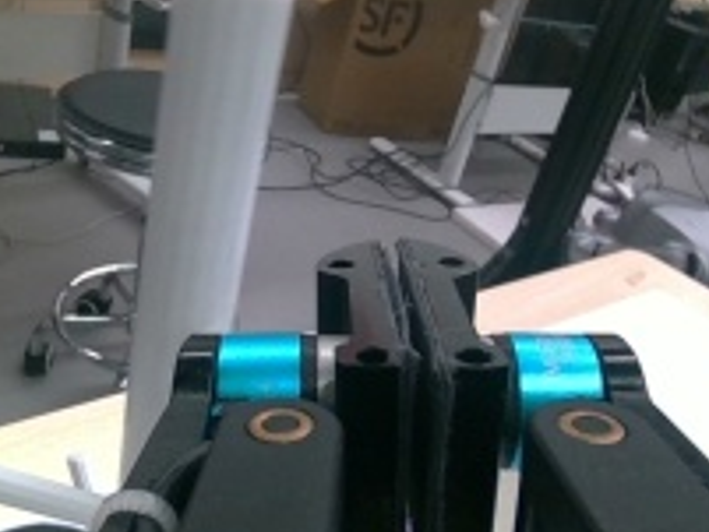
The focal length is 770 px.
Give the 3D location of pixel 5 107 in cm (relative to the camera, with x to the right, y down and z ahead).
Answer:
(-98.8, -44.8, 214.0)

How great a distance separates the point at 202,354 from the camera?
9.1 centimetres

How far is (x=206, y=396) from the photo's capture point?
0.087 meters

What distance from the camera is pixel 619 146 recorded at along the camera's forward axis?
3.417m

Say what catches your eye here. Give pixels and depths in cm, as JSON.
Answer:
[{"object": "post", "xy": [202, 216], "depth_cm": 13.8}]

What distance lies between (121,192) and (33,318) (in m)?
0.601

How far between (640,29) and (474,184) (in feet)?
4.108

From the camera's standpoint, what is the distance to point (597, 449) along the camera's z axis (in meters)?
0.071

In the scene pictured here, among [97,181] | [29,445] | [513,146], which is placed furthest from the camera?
[513,146]

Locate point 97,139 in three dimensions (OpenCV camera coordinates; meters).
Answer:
(-0.350, -0.172, 1.032)

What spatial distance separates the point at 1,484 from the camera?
0.152m

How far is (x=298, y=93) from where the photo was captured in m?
2.954

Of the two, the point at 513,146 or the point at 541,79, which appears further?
the point at 513,146

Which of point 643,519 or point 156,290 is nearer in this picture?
point 643,519

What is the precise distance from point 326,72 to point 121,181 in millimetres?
1035

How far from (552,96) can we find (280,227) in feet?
3.417

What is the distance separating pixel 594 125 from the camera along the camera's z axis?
4.783 ft

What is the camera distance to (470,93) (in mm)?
2395
